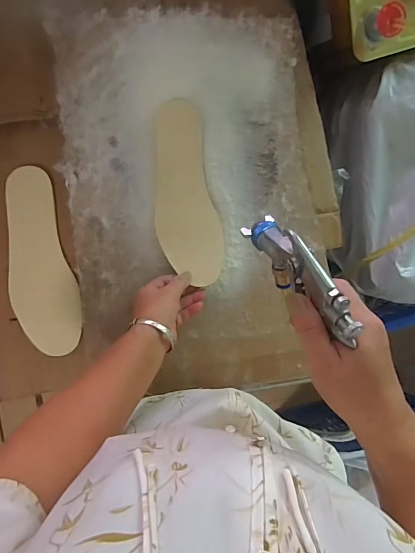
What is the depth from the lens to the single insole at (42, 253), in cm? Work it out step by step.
Opposite edges: (13, 169), (60, 357)
Actual span across the line of sight ≈ 27.7 cm
Span in the image = √((60 - 13)² + (357 - 169)²) = 194 px
Focal length ≈ 380 px
Distance from the camera = focal length · actual span / span in the image = 380 · 27.7 / 194 = 54.3 cm
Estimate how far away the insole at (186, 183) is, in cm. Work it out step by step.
Opposite edges: (165, 102), (202, 288)
Actual span across the line of sight ≈ 27.7 cm
Span in the image = √((202 - 165)² + (288 - 102)²) = 190 px
Distance from the camera = focal length · actual span / span in the image = 380 · 27.7 / 190 = 55.4 cm
